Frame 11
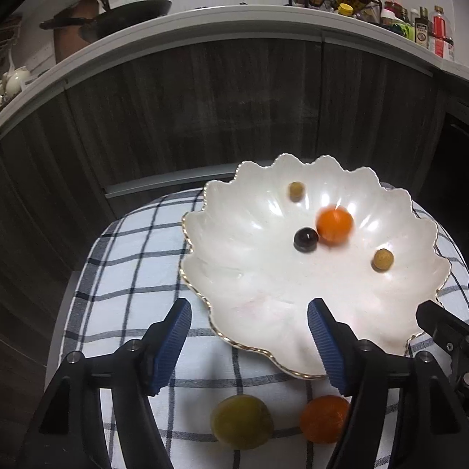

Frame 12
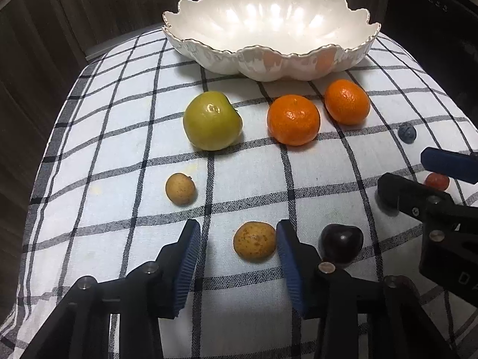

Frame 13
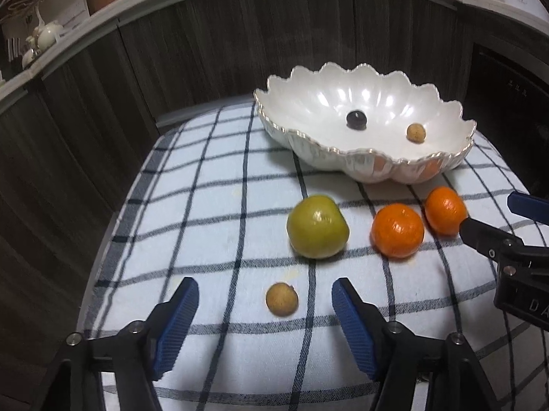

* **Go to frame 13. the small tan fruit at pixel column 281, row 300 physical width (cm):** 2.2
